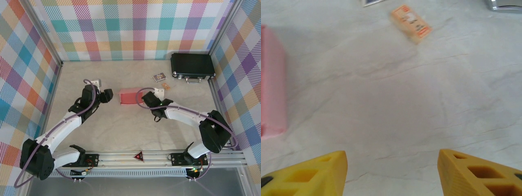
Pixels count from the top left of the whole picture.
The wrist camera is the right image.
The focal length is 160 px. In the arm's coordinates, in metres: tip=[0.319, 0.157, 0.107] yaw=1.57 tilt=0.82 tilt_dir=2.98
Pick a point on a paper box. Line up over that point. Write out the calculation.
Paper box: at (271, 81)
Going straight down, the gripper lands at: (378, 158)
Error right in the image: about -0.110 m
Error up in the image: about 0.072 m
Image right, in the arm's axes = (cos(yaw), sin(yaw)) = (cos(1.57), sin(1.57)) = (0.001, 1.000)
Image up, in the arm's axes = (-sin(yaw), cos(yaw)) = (-1.000, 0.001)
Move = error right * image right + error up * image up = -0.110 * (0.001, 1.000) + 0.072 * (-1.000, 0.001) = (-0.072, -0.110) m
New position = tip + move = (0.319, 0.157) + (-0.072, -0.110) = (0.247, 0.047) m
Length of the move = sqrt((-0.072)^2 + (-0.110)^2) = 0.131 m
Lined up already (within 0.02 m)? 0.131 >= 0.02, so no
